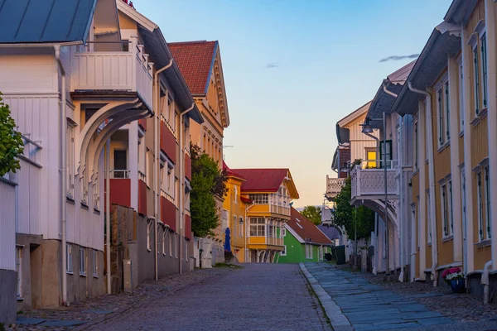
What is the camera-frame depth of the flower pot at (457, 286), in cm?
2056.2
